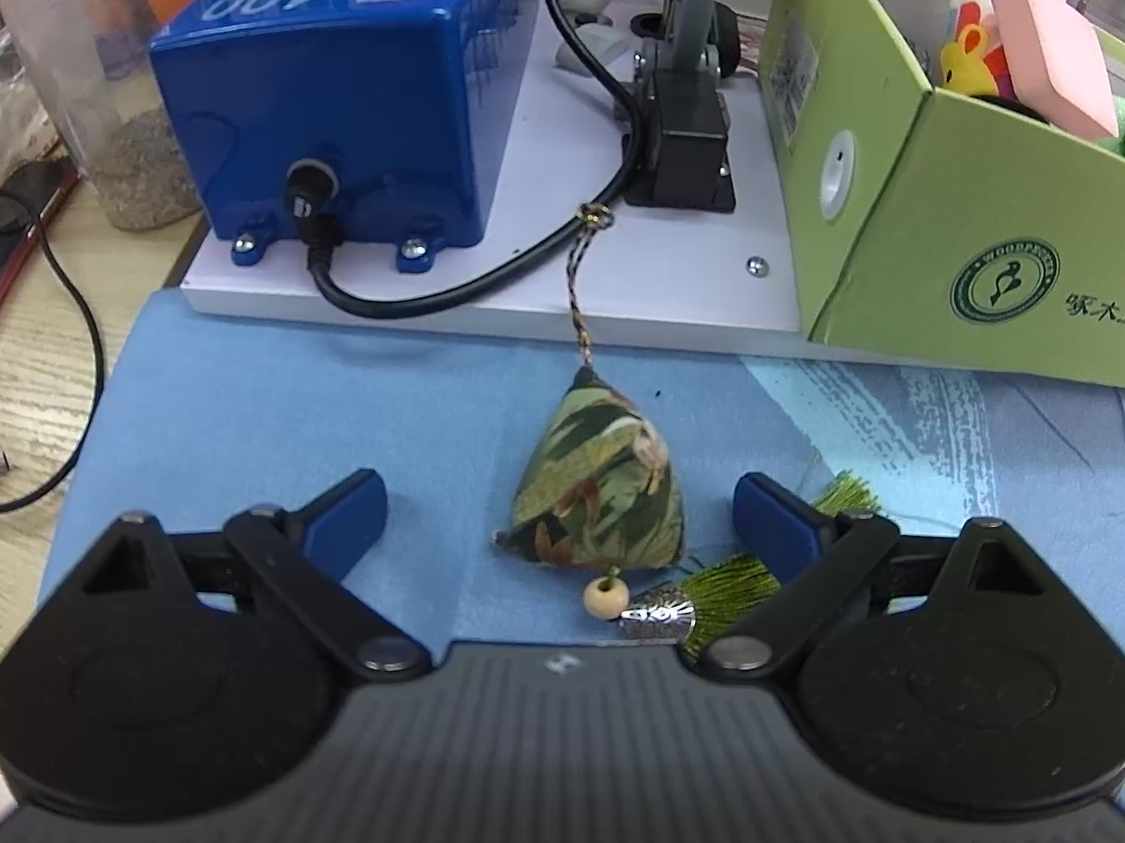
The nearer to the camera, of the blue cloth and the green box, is the green box.
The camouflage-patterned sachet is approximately 0.038 meters in width.
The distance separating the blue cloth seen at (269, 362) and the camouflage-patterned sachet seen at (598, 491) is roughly 0.116 meters.
